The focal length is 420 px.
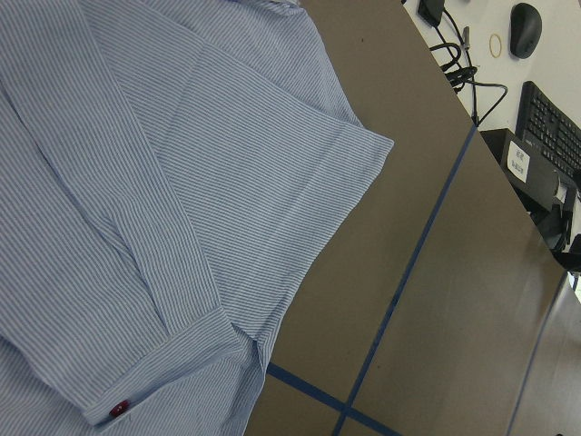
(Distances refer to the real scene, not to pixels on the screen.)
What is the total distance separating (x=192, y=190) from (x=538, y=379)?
74.4cm

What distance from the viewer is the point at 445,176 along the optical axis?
534 mm

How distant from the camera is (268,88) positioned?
35.8cm

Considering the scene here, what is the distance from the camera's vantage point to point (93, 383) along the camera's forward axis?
27.5 cm

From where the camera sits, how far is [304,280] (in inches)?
15.83

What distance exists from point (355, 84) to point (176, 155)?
211mm

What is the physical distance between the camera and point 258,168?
35.3 centimetres

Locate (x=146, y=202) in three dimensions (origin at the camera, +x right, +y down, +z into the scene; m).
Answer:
(-0.100, -0.013, 0.294)

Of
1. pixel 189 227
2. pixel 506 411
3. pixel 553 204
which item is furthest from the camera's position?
pixel 553 204

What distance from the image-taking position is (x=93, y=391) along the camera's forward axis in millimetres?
276

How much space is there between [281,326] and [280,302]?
0.100ft

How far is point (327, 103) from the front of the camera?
404mm

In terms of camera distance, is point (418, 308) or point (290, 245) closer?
point (290, 245)

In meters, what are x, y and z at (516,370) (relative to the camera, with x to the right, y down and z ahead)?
(0.371, 0.246, 0.693)

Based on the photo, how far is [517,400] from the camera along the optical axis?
0.705 metres

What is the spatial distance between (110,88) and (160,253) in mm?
116

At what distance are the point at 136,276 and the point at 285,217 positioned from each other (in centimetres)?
13.7

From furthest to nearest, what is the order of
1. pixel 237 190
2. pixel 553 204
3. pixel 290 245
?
pixel 553 204 → pixel 290 245 → pixel 237 190

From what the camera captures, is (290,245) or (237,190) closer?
(237,190)

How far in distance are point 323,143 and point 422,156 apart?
172 mm

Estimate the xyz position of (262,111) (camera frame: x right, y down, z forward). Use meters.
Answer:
(-0.024, -0.092, 0.356)

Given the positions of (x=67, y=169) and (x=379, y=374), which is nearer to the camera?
(x=67, y=169)

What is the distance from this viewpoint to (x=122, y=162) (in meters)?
0.284
